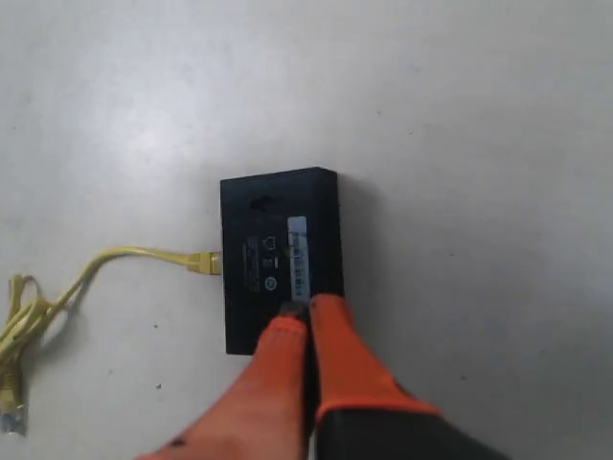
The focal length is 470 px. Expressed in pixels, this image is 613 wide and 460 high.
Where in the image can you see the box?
(277, 257)

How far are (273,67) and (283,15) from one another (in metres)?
0.03

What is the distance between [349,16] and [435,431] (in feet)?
0.69

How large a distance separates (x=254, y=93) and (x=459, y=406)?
0.606ft

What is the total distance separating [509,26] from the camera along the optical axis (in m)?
0.20

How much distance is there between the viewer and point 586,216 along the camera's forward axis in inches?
7.24

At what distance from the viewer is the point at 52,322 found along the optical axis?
13.05 inches

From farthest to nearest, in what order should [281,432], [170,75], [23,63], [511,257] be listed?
1. [23,63]
2. [170,75]
3. [511,257]
4. [281,432]

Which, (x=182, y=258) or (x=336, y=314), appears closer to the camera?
(x=336, y=314)

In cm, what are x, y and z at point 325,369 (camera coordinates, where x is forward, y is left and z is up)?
(8.8, -0.4, -3.0)

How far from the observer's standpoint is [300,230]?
208 mm

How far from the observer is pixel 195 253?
271 mm

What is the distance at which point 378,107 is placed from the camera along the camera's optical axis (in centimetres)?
22.6

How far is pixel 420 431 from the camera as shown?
2.58 inches

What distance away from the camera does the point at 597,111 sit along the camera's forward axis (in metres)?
0.18

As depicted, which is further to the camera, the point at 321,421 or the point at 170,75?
the point at 170,75

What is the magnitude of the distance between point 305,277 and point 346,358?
0.12 m

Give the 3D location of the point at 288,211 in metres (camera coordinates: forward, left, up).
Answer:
(0.212, 0.008, -0.001)
